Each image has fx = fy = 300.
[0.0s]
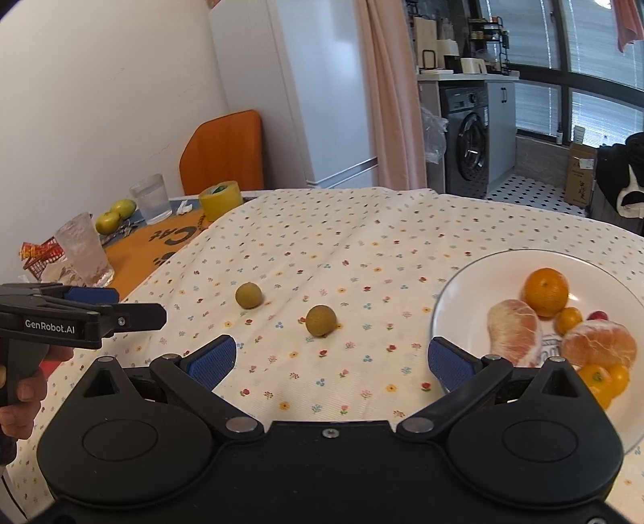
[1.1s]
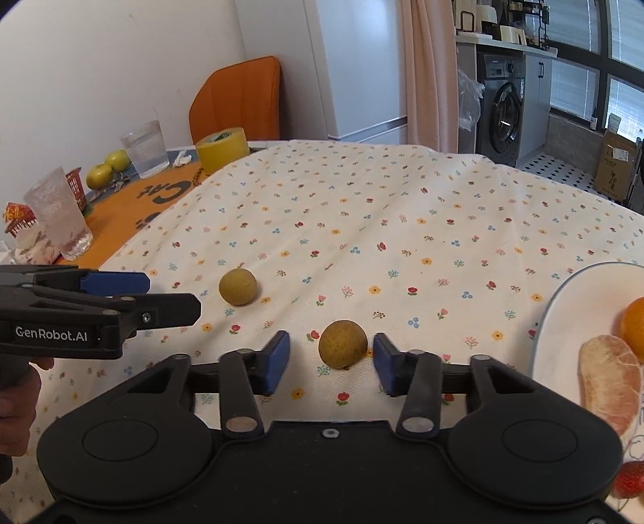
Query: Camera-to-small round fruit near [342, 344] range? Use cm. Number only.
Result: 15.6
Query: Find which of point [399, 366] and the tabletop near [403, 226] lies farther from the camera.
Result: tabletop near [403, 226]
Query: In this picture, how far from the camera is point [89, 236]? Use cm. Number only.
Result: 33.4
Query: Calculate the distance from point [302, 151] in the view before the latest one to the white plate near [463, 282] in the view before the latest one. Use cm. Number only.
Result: 85.7
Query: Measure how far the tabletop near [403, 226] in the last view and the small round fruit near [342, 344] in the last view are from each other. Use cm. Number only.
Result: 12.5
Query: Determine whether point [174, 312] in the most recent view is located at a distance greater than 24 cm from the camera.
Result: No
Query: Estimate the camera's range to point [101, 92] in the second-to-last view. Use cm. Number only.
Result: 78.2
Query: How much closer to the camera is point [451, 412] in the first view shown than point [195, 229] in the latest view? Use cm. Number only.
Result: 22.1
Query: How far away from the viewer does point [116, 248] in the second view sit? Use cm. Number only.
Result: 31.3
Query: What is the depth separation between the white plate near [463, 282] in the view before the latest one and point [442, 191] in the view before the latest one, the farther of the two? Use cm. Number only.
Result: 132.2
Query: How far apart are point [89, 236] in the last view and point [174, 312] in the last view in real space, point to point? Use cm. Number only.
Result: 34.1
